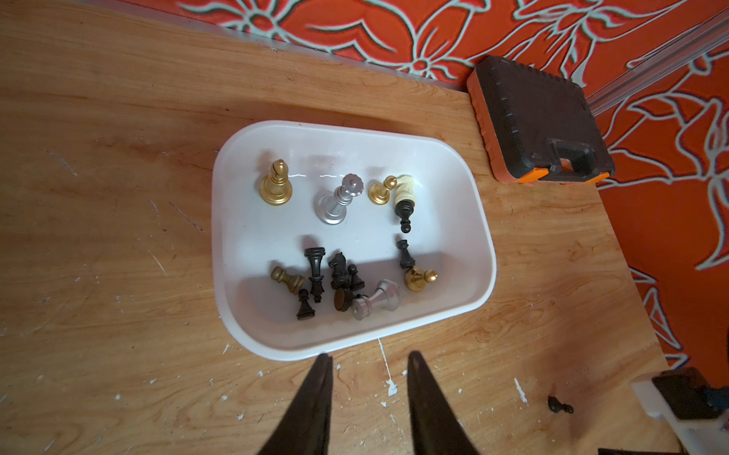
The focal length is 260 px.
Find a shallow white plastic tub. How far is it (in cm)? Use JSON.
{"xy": [262, 234], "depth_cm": 23.1}
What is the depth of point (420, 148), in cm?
27.1
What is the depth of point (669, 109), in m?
0.497
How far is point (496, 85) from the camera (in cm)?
38.8
